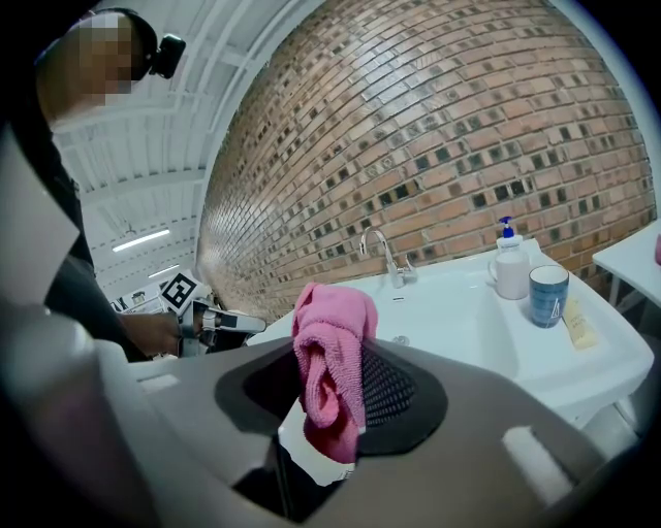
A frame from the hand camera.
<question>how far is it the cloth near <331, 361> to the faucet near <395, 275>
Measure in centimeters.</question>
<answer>52.4 cm</answer>
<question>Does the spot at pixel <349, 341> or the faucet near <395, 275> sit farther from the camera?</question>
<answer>the faucet near <395, 275></answer>
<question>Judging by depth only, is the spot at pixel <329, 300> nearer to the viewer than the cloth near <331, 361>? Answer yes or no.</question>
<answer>no</answer>
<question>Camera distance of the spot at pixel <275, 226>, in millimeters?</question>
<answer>1017 mm</answer>
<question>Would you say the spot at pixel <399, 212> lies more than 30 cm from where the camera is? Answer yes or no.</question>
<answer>yes</answer>
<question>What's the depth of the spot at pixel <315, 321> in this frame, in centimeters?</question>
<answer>9.6 cm</answer>
